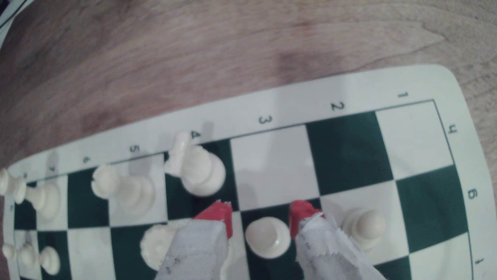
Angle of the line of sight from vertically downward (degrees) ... 24
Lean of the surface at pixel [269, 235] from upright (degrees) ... 73
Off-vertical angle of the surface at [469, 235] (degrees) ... 89
